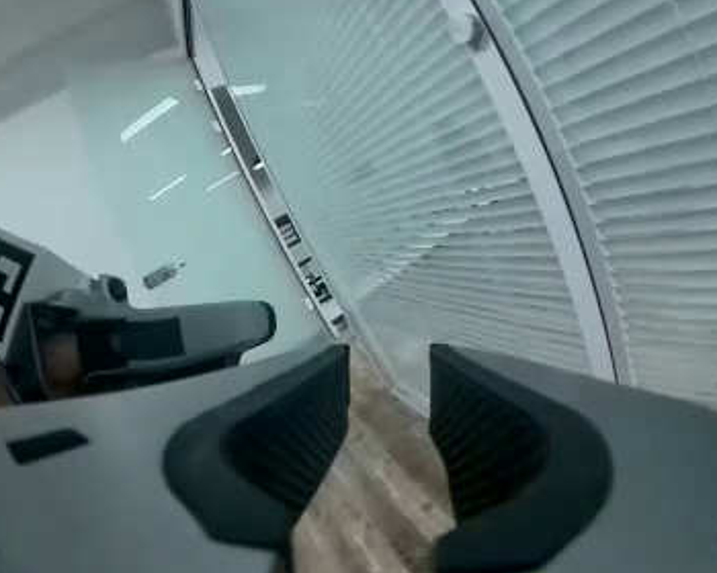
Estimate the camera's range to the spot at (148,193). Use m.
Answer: 1.876 meters
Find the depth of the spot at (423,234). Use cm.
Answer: 59.2 centimeters
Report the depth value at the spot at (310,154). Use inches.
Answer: 31.8 inches
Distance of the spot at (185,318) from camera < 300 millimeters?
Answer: yes
